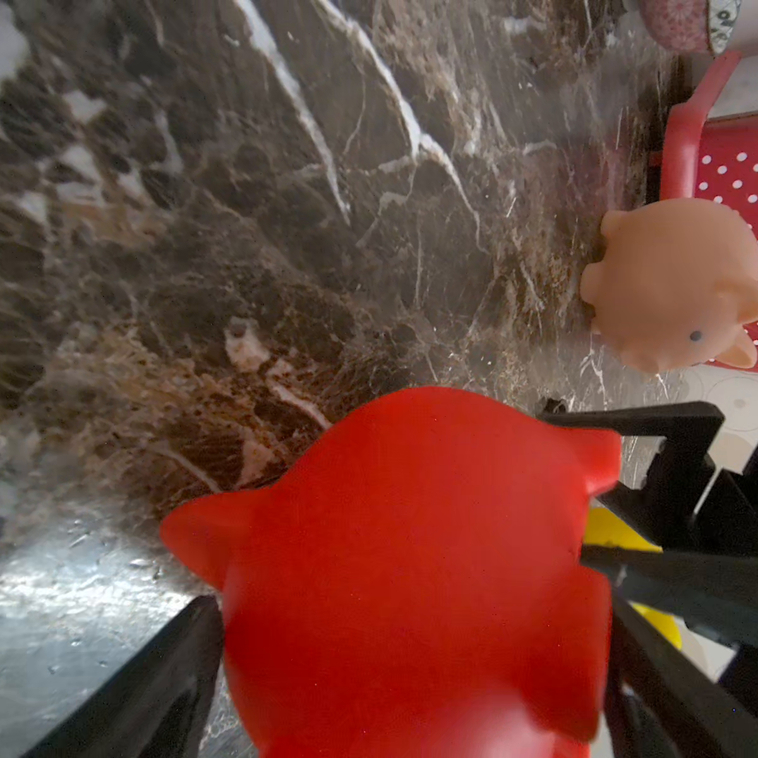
Which of the pale pink piggy bank @ (673, 290) or the red plastic piggy bank @ (417, 609) could be slid left, as the camera sees it, without getting any closer to the other?
the red plastic piggy bank

If the pale pink piggy bank @ (673, 290) is towed to the left on screen, is it being pulled toward the red plastic piggy bank @ (417, 609)?
yes

By the rule that equal-sized things look smaller with distance, which of two equal-sized objects at these positions would seem largest, the pale pink piggy bank @ (673, 290) or the red plastic piggy bank @ (417, 609)?
the red plastic piggy bank

Would the pale pink piggy bank @ (673, 290) need a longer hook than the red plastic piggy bank @ (417, 609) to pull it in to the camera?
yes

